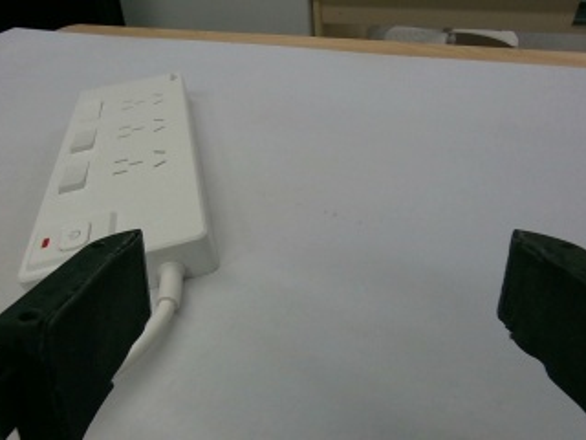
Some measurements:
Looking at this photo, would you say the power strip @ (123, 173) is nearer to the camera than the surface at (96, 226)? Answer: no
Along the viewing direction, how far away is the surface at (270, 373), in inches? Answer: about 6.0 in
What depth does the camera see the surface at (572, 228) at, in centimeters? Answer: about 19.5 cm
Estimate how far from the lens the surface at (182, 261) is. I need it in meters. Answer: about 0.187 m
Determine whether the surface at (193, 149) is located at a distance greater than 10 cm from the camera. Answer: yes
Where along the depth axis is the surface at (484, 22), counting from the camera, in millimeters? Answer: about 1301 mm
